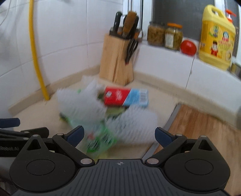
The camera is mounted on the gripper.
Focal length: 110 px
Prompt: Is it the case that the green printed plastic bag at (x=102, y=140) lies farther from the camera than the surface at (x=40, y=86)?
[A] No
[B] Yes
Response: A

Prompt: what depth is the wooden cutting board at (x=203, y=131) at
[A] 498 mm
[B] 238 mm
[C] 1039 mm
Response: B

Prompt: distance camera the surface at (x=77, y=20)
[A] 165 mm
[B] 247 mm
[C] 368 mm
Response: C

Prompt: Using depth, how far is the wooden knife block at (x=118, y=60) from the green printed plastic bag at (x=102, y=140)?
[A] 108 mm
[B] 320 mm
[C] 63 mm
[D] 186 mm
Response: B

